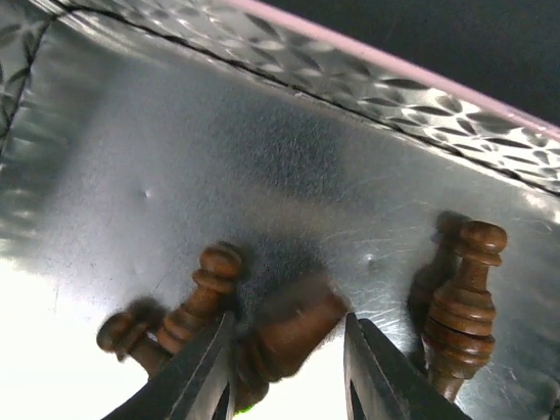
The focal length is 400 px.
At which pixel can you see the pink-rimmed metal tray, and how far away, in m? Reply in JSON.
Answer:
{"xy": [166, 168], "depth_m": 0.109}

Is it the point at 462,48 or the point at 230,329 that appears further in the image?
the point at 462,48

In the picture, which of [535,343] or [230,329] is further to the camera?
[535,343]

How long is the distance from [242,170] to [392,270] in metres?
0.050

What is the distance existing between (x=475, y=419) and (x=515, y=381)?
0.016 meters

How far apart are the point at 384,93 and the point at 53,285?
100 millimetres

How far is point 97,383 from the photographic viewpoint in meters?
0.115

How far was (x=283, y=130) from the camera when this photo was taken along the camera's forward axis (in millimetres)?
108

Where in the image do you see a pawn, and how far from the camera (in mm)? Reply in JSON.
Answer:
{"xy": [202, 299], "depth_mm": 99}

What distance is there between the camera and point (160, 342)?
0.320 feet

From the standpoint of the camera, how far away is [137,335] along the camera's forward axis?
102 mm

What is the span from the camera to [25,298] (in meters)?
0.112

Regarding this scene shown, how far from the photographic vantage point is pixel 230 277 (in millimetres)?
102

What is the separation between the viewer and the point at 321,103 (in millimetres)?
107

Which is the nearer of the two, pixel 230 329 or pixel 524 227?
pixel 230 329

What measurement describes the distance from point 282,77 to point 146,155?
42 millimetres

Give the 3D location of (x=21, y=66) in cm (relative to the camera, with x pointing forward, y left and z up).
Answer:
(10.3, 6.6, 3.7)

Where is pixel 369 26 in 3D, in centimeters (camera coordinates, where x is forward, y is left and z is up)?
(10.9, -2.5, 5.1)

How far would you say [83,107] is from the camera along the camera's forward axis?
0.354 ft
